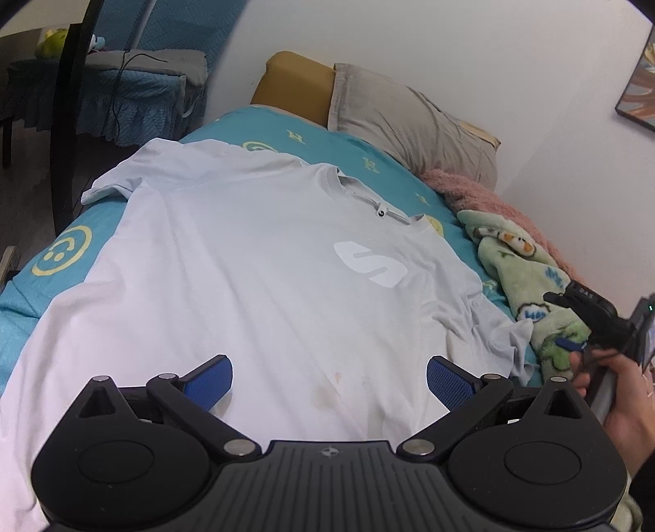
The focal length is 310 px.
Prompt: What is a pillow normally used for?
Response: Resting the head while sleeping

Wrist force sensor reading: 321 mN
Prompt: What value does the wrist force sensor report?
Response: 321 mN

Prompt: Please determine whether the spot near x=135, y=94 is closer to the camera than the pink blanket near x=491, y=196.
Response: yes

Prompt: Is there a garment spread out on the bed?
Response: Yes, a garment is laid out across the bed.

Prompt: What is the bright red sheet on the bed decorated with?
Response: The sheet is teal blue rather than red, and it has yellow smiley faces on it.

